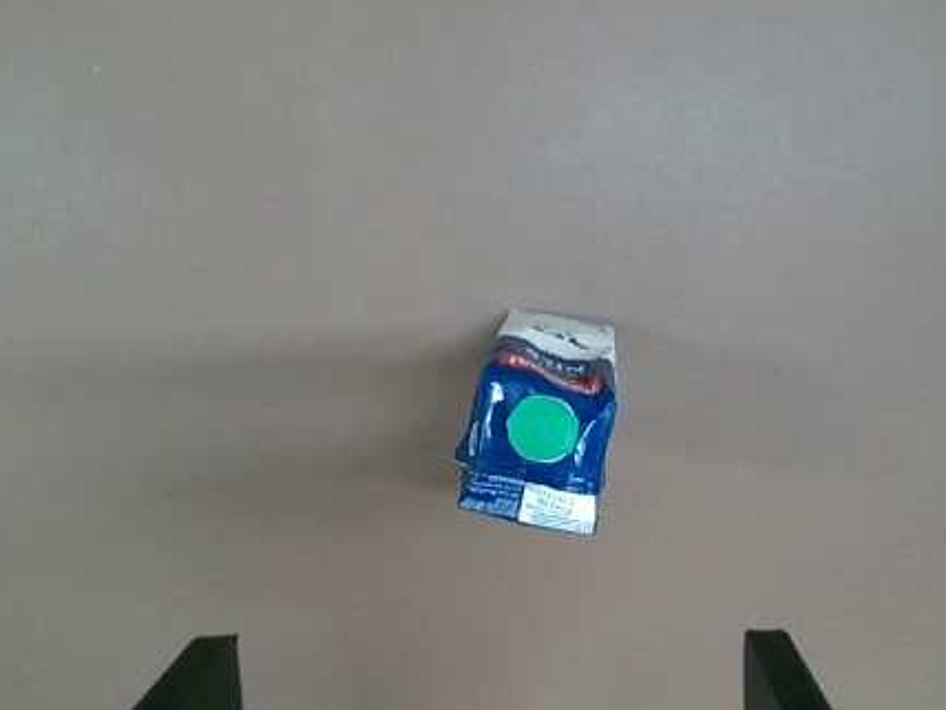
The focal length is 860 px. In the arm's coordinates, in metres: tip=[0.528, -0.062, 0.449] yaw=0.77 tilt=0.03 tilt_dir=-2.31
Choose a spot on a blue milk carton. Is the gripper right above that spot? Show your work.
Blue milk carton: pixel (531, 452)
Spot straight below the gripper: (538, 396)
Offset right in the picture ~ -0.003 m
Offset up in the picture ~ -0.026 m
Picture right, in the arm's axes = (cos(yaw), sin(yaw)) = (cos(0.77), sin(0.77)) = (0.718, 0.696)
Picture up, in the arm's axes = (-sin(yaw), cos(yaw)) = (-0.696, 0.718)
Move = offset right * picture right + offset up * picture up = -0.003 * (0.718, 0.696) + (-0.026) * (-0.696, 0.718) = (0.016, -0.021) m
Goal = tip + move = (0.528, -0.062) + (0.016, -0.021) = (0.544, -0.083) m
Length of the move = sqrt(0.016**2 + (-0.021)**2) = 0.026 m
Lined up (within 0.02 m)? 0.026 >= 0.02, so no
